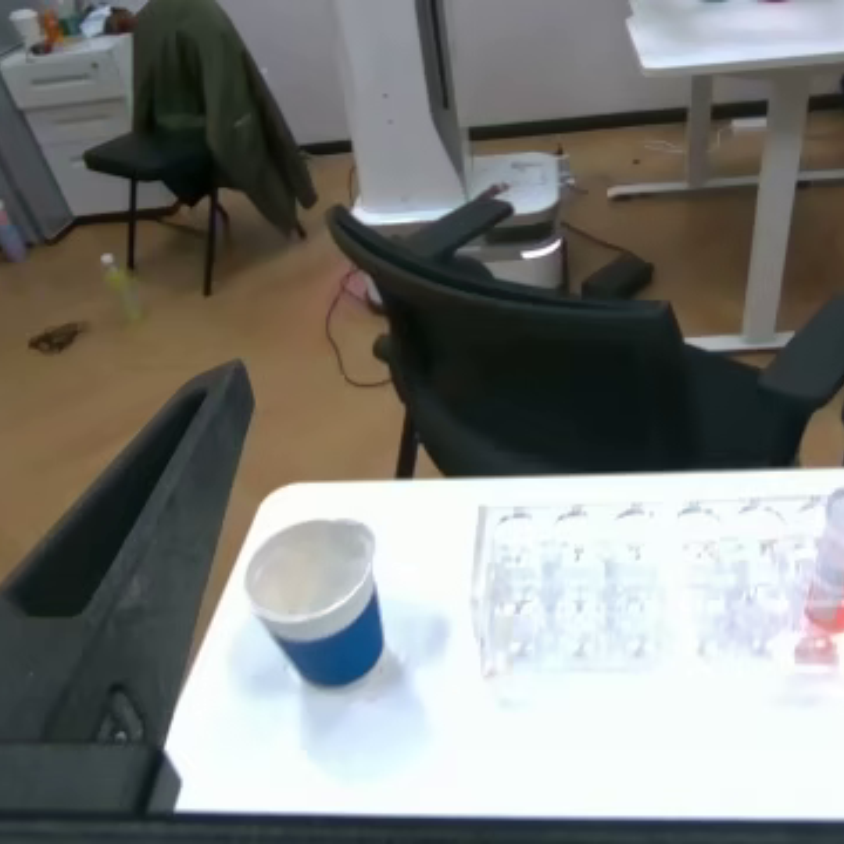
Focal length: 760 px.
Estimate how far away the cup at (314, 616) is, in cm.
46.4
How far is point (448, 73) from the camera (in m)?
1.84
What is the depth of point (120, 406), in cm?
199.0
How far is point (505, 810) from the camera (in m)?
0.41
